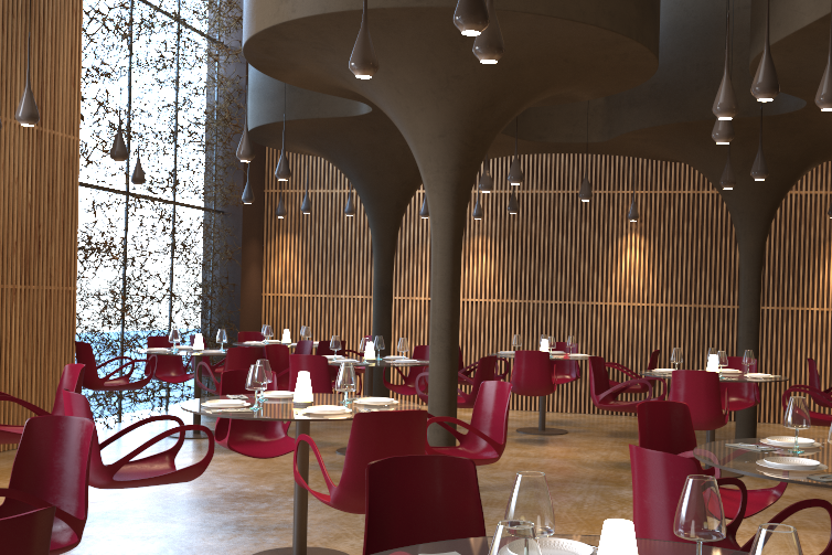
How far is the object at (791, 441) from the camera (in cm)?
553.1
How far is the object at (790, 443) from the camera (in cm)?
553.2
